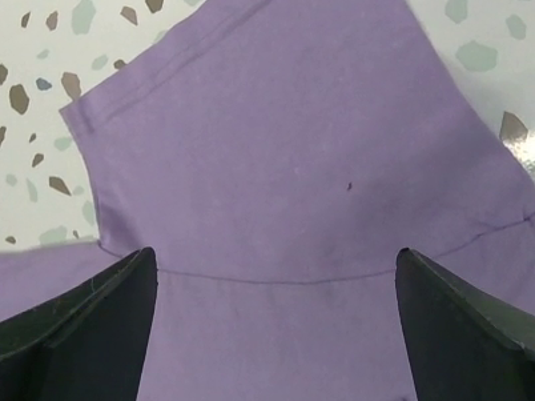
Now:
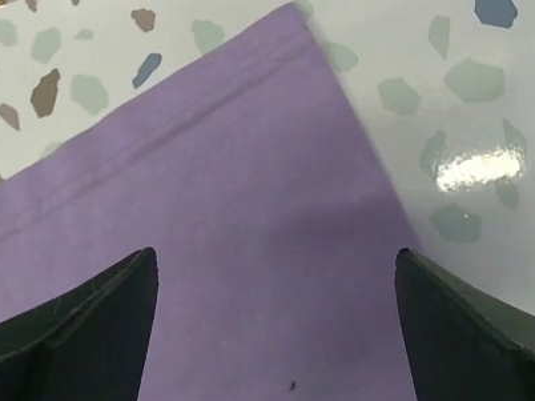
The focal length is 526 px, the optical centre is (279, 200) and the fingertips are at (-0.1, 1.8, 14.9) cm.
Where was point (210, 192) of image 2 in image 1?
[283, 53]
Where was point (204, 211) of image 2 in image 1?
[279, 68]
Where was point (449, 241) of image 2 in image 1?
[471, 71]
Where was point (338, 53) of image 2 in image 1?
out of view
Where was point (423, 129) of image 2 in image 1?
out of view
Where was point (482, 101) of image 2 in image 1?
out of view
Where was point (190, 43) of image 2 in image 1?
out of view
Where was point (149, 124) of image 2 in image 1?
[235, 6]
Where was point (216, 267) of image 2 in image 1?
[289, 110]
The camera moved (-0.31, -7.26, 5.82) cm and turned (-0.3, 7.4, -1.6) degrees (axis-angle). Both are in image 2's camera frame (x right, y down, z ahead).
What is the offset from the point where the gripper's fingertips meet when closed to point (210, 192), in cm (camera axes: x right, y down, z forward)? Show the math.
Match in image 1: (283, 53)
Lens distortion: small
With the camera's turn undone = (283, 53) rotated by (0.3, -7.4, 1.6) degrees = (219, 48)
Disparity in y = 48 − 192 = -144 px
Pixels from centre = 48 − 200 = -152 px
Depth = (focal length × move down − pixels from centre × move ahead) / disparity = (526 × (-7.26) − (-152) × 5.82) / (-144) = (-3818.76 − (-884.64)) / (-144) = -2934.12 / (-144) = 20.4 cm
Right of the camera = (x − centre x) × depth / focal length = (210 − 279) × 20.4 / 526 = -2.7 cm
Down from the camera = (y − centre y) × depth / focal length = (192 − 200) × 20.4 / 526 = -0.3 cm
From the fingertips = (right, down, depth) − fingertips = (-2.7, -0.3, 20.4) − (-0.1, 1.8, 14.9) = (-2.6, -2.1, 5.5) cm
If I closed now, would that point be between the fingertips? no
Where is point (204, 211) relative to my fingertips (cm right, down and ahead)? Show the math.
Match in image 1: (279, 68)
Lens distortion: small
With the camera's turn undone = (279, 68) rotated by (0.3, -7.4, 1.6) degrees = (214, 63)
Disparity in y = 63 − 211 = -148 px
Pixels from centre = 63 − 200 = -137 px
Depth = (focal length × move down − pixels from centre × move ahead) / disparity = (526 × (-7.26) − (-137) × 5.82) / (-148) = (-3818.76 − (-797.34)) / (-148) = -3021.42 / (-148) = 20.4 cm
Right of the camera = (x − centre x) × depth / focal length = (204 − 279) × 20.4 / 526 = -2.9 cm
Down from the camera = (y − centre y) × depth / focal length = (211 − 200) × 20.4 / 526 = 0.4 cm
From the fingertips = (right, down, depth) − fingertips = (-2.9, 0.4, 20.4) − (-0.1, 1.8, 14.9) = (-2.8, -1.4, 5.5) cm
If I closed now, would that point be between the fingertips? no
